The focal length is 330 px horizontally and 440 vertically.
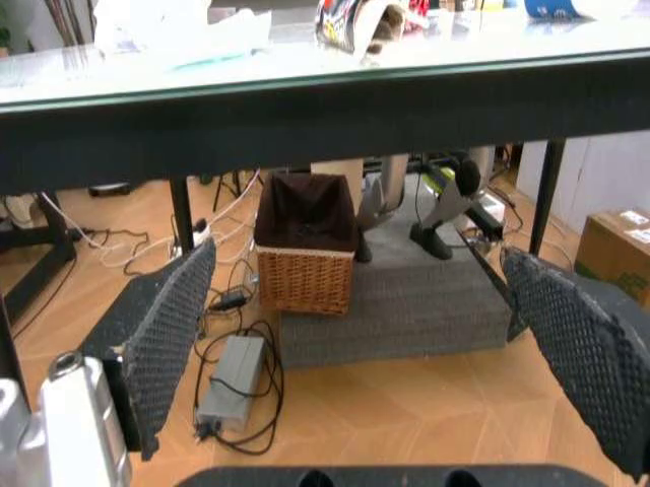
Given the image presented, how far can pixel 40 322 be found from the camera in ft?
4.303

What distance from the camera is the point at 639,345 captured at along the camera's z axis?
0.075 meters

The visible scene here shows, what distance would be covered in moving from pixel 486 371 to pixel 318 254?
0.611m

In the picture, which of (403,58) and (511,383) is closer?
(403,58)

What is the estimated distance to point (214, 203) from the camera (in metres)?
2.004

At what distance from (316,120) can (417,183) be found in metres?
1.729

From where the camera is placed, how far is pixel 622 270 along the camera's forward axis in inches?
46.45

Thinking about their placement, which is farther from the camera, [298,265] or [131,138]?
[298,265]

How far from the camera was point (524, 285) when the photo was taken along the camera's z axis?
11.4 centimetres

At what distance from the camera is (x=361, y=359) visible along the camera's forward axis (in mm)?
1088

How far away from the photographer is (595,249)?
4.162 ft

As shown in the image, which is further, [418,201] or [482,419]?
[418,201]

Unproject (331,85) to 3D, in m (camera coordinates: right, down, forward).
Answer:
(0.006, -0.072, 0.198)

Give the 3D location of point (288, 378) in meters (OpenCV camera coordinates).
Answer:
(-0.106, 0.327, 1.053)

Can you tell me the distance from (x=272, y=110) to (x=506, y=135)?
161 millimetres

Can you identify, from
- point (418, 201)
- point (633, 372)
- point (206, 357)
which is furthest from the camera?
point (418, 201)

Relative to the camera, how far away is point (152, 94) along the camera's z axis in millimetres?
193

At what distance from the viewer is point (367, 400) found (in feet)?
3.232

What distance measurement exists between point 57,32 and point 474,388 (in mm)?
2924

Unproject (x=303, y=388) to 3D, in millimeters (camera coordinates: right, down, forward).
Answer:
(-59, 340, 1026)

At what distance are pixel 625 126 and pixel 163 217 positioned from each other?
206.0cm

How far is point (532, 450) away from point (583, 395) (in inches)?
38.58

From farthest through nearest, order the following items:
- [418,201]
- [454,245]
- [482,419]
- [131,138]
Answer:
[418,201]
[454,245]
[482,419]
[131,138]
